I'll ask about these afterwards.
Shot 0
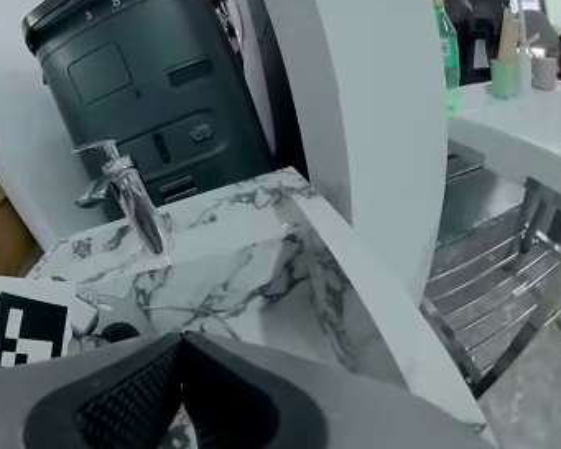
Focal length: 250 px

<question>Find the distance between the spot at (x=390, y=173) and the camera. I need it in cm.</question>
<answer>~44.6 cm</answer>
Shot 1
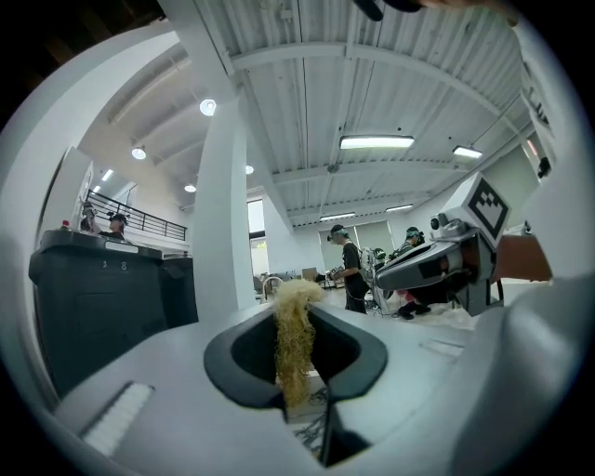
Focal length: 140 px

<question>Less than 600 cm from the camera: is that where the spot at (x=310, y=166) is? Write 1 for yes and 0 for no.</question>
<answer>1</answer>
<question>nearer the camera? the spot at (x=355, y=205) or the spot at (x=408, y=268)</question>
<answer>the spot at (x=408, y=268)</answer>
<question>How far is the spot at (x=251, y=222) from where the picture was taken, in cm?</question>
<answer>~566.5 cm</answer>
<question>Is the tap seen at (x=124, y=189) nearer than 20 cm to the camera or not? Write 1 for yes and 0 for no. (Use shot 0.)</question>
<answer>0</answer>
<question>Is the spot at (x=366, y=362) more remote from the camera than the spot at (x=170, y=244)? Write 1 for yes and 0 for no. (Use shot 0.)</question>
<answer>0</answer>
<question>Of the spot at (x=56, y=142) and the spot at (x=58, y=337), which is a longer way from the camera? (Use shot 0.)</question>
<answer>the spot at (x=56, y=142)</answer>
